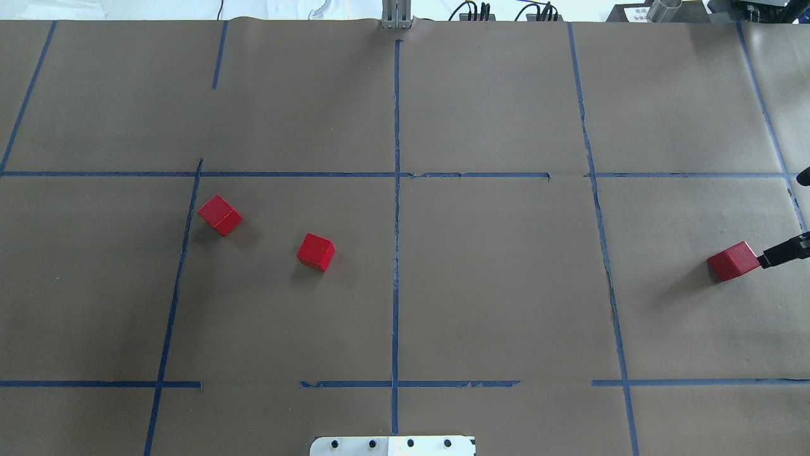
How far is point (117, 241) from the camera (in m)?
0.841
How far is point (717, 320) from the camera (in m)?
0.797
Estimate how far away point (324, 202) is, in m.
0.876
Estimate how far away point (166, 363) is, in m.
0.764
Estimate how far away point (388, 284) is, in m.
0.820
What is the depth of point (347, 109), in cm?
95.0
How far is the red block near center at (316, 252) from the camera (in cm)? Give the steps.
Edges: (300, 244), (331, 259)
Physical size ~ 6.2 cm
Size in the image = sqrt((331 - 300)**2 + (259 - 244)**2) = 34 px
Focal length ~ 440 px
Depth = focal length * physical size / size in the image = 440 * 6.2 / 34 = 80.2 cm
